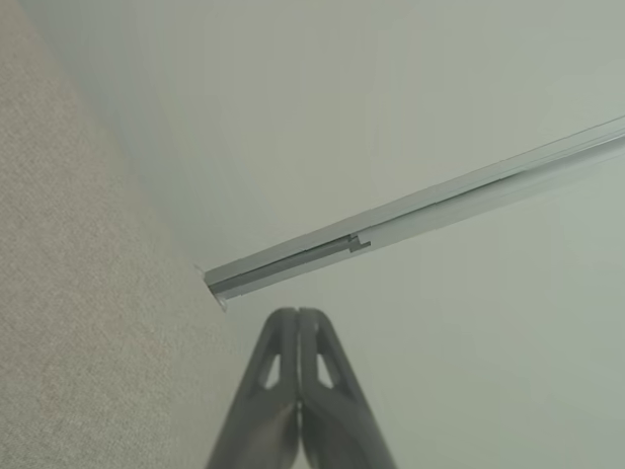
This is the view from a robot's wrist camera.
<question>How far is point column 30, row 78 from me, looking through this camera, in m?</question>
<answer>Estimated at 0.31 meters.</answer>
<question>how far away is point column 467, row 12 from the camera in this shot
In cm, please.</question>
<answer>I'd estimate 62 centimeters.</answer>
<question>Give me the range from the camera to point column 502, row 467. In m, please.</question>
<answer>Around 1.05 meters.</answer>
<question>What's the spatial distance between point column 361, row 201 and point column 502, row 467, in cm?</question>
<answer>Best guess: 73 centimeters.</answer>
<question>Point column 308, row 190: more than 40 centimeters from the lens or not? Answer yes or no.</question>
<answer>yes</answer>
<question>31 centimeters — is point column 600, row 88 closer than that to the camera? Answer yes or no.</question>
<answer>no</answer>
